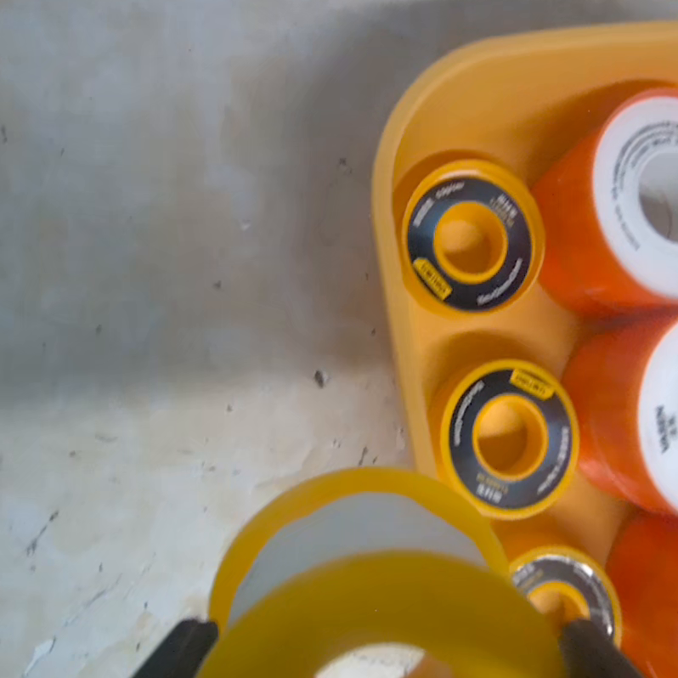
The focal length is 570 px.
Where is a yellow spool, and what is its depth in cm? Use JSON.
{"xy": [373, 596], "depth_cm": 7.3}
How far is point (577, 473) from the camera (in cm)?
23.0
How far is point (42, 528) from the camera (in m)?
0.198
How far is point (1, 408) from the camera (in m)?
0.200
